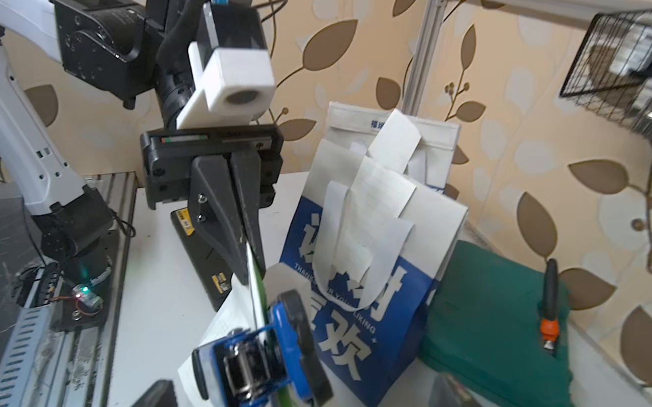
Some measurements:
### Estimate depth: the point at (543, 33). Say it as you would aloud.
sixty-two centimetres

### Range to the point at (333, 287)? Say it as you would aloud.
forty-four centimetres

### Quick check: how far is the point at (454, 276) from the point at (333, 287)? Say it as you would aloud.
twenty-four centimetres

### The point at (486, 323) is how far from the camera? Say it as you would aloud.
fifty-one centimetres

### How far from the camera would you say the point at (342, 33) is? Say it as you would aloud.
seventy-nine centimetres

### Quick one: depth of the point at (176, 25)? Say it as you would aloud.
twenty-six centimetres

### Which one's nearer, the point at (454, 276) or the point at (487, 143)?
the point at (454, 276)

### Could you work out the distance between the point at (342, 33) and the point at (486, 323)? Say it as you would aloud.
sixty-four centimetres

